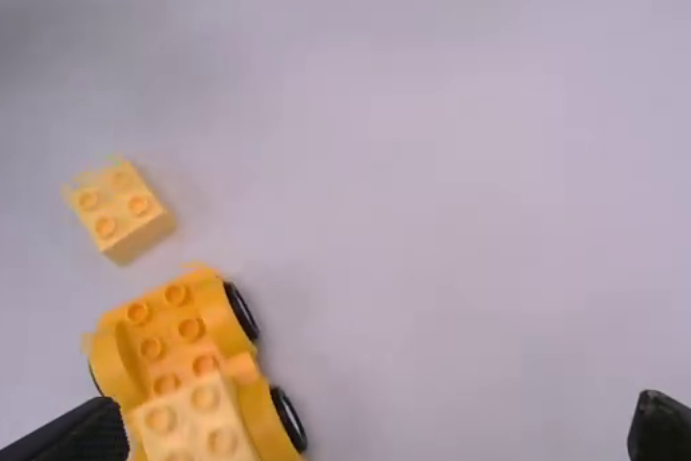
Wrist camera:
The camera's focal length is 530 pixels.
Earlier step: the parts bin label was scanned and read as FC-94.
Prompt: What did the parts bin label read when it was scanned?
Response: The parts bin label read FC-94.

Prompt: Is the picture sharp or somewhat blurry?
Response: The picture is somewhat blurry.

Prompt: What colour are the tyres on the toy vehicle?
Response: Black

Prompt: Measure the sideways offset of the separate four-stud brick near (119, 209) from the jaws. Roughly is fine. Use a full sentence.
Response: The horizontal offset in the image from the tool tip to the separate four-stud brick near (119, 209) is 112 millimetres to the left.

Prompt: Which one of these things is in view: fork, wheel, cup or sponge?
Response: Wheel

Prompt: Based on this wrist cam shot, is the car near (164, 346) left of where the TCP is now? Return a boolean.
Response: True

